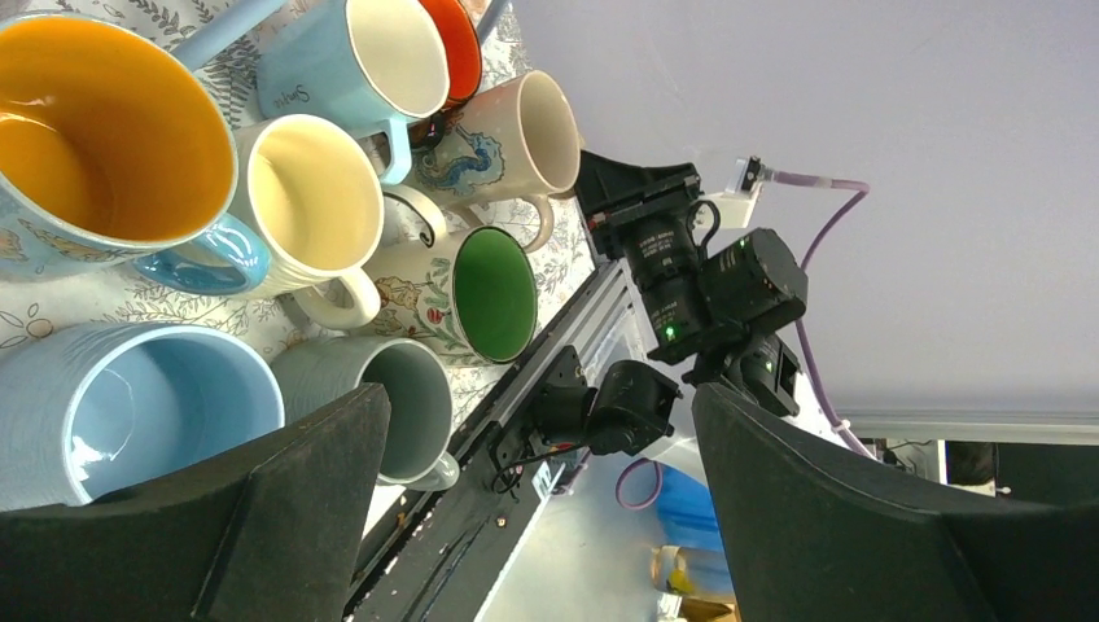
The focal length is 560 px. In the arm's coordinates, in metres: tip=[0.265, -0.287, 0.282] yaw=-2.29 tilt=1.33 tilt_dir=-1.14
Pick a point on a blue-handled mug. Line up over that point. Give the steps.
Blue-handled mug: pixel (115, 136)
Going straight down, the gripper lands at: (107, 408)
Gap right in the image ~ -0.034 m
Gap up in the image ~ 0.122 m
Image right, in the arm's axes = (cos(yaw), sin(yaw)) = (cos(-2.29), sin(-2.29)) = (-0.659, -0.752)
Image up, in the arm's axes = (-sin(yaw), cos(yaw)) = (0.752, -0.659)
Move = gap right * image right + gap up * image up = -0.034 * (-0.659, -0.752) + 0.122 * (0.752, -0.659) = (0.114, -0.055) m
New position = tip + move = (0.265, -0.287) + (0.114, -0.055) = (0.379, -0.342) m
Length of the move = sqrt(0.114**2 + (-0.055)**2) = 0.127 m
Lined up already (within 0.02 m)? 0.127 >= 0.02, so no
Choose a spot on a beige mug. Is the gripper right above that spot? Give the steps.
Beige mug: pixel (506, 154)
Going straight down, the gripper lands at: (107, 408)
Gap right in the image ~ 0.166 m
Gap up in the image ~ 0.182 m
Image right, in the arm's axes = (cos(yaw), sin(yaw)) = (cos(-2.29), sin(-2.29)) = (-0.659, -0.752)
Image up, in the arm's axes = (-sin(yaw), cos(yaw)) = (0.752, -0.659)
Move = gap right * image right + gap up * image up = 0.166 * (-0.659, -0.752) + 0.182 * (0.752, -0.659) = (0.027, -0.245) m
New position = tip + move = (0.265, -0.287) + (0.027, -0.245) = (0.292, -0.532) m
Length of the move = sqrt(0.027**2 + (-0.245)**2) = 0.246 m
Lined up (within 0.02 m)? 0.246 >= 0.02, so no
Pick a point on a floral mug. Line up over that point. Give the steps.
Floral mug: pixel (429, 305)
Going straight down, the gripper lands at: (107, 408)
Gap right in the image ~ 0.141 m
Gap up in the image ~ 0.073 m
Image right, in the arm's axes = (cos(yaw), sin(yaw)) = (cos(-2.29), sin(-2.29)) = (-0.659, -0.752)
Image up, in the arm's axes = (-sin(yaw), cos(yaw)) = (0.752, -0.659)
Move = gap right * image right + gap up * image up = 0.141 * (-0.659, -0.752) + 0.073 * (0.752, -0.659) = (-0.038, -0.154) m
New position = tip + move = (0.265, -0.287) + (-0.038, -0.154) = (0.227, -0.441) m
Length of the move = sqrt((-0.038)**2 + (-0.154)**2) = 0.159 m
Lined up already (within 0.02 m)? 0.159 >= 0.02, so no
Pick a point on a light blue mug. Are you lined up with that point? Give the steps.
Light blue mug: pixel (353, 64)
Going straight down, the gripper lands at: (107, 408)
Gap right in the image ~ 0.047 m
Gap up in the image ~ 0.189 m
Image right, in the arm's axes = (cos(yaw), sin(yaw)) = (cos(-2.29), sin(-2.29)) = (-0.659, -0.752)
Image up, in the arm's axes = (-sin(yaw), cos(yaw)) = (0.752, -0.659)
Move = gap right * image right + gap up * image up = 0.047 * (-0.659, -0.752) + 0.189 * (0.752, -0.659) = (0.111, -0.160) m
New position = tip + move = (0.265, -0.287) + (0.111, -0.160) = (0.376, -0.447) m
Length of the move = sqrt(0.111**2 + (-0.160)**2) = 0.195 m
Lined up (within 0.02 m)? 0.195 >= 0.02, so no
